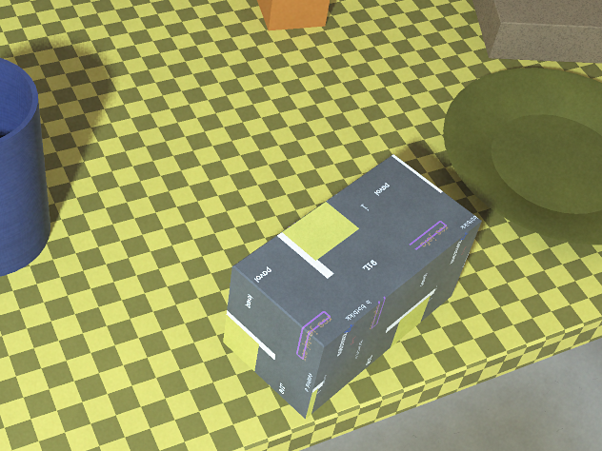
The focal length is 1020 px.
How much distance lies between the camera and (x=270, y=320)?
54.1 cm

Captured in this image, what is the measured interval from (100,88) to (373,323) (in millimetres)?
290

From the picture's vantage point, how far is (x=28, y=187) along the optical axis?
22.49 inches

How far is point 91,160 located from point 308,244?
0.637 ft

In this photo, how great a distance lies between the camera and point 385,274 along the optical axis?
0.550 metres

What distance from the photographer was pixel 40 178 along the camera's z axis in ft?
1.915

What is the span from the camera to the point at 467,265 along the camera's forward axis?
658mm

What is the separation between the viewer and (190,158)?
689 millimetres

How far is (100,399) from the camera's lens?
0.563 metres

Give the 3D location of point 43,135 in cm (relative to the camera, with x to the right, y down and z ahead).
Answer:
(-17.4, -6.1, 68.6)

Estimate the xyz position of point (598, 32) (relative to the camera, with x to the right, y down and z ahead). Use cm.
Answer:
(22.5, -14.6, 78.4)

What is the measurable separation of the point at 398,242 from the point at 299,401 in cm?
10.3

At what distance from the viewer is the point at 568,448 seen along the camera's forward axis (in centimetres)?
159.7

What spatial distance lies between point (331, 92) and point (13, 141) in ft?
0.919

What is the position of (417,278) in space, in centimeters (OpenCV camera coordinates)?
(6.4, 2.9, 56.2)

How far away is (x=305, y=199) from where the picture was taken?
678mm
